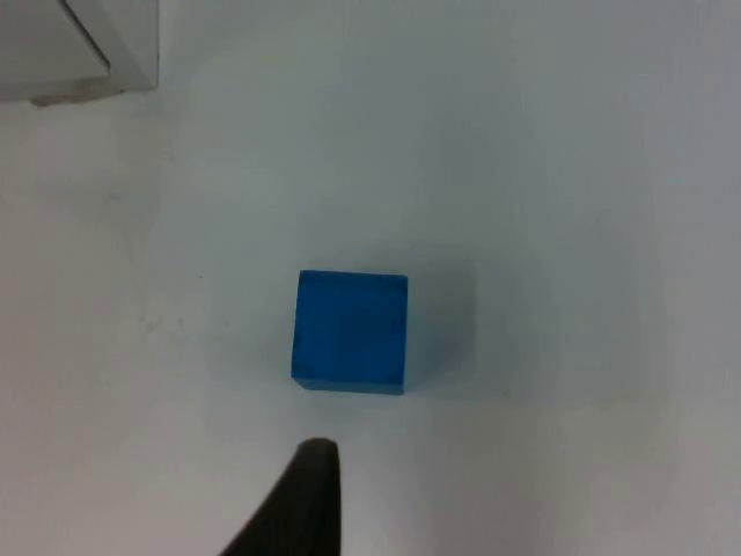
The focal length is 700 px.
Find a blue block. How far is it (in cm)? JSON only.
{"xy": [351, 315], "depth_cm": 31.4}
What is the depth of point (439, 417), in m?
0.351
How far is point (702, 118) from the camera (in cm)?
38.5
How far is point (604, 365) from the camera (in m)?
0.353
